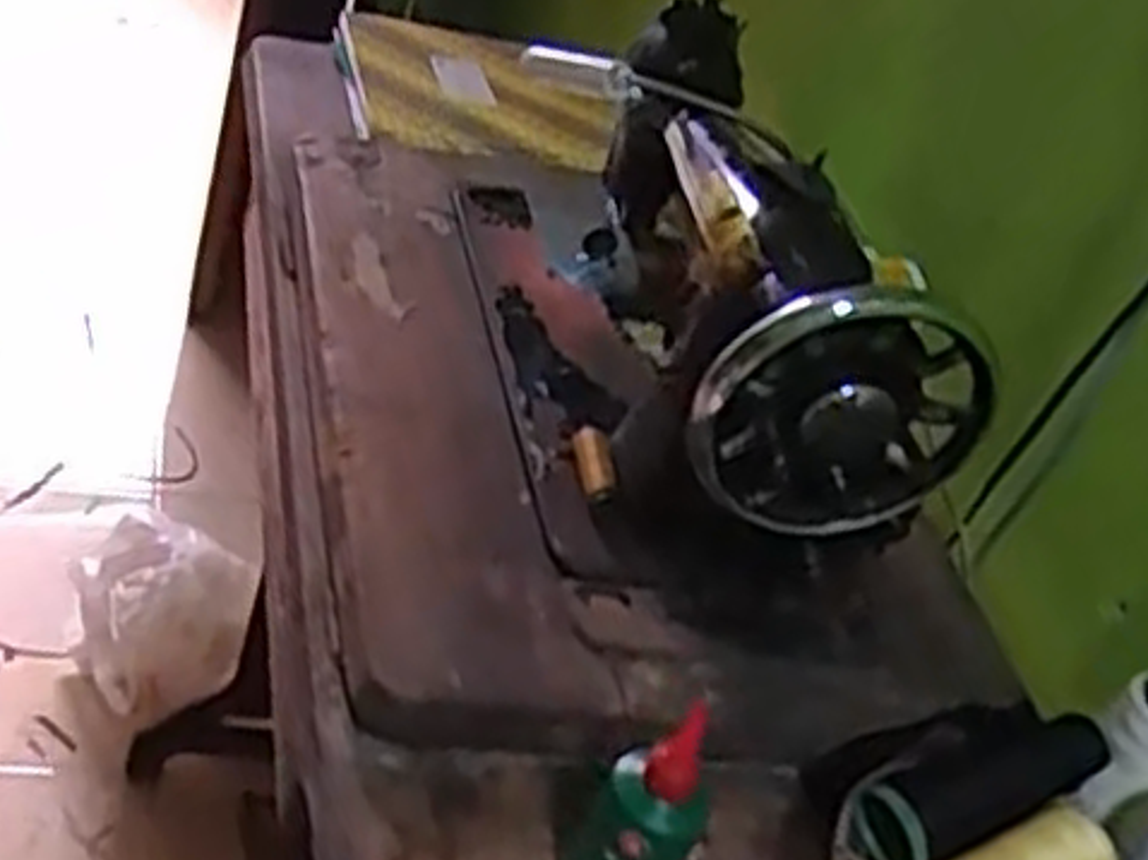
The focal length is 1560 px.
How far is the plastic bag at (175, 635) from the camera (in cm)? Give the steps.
Edges: (142, 513), (142, 729)
True size ≈ 21.7 cm
Size in pixels = 729 − 513 = 216 px
Distance from the camera = focal length × true size / size in pixels = 1560 × 21.7 / 216 = 156.7 cm
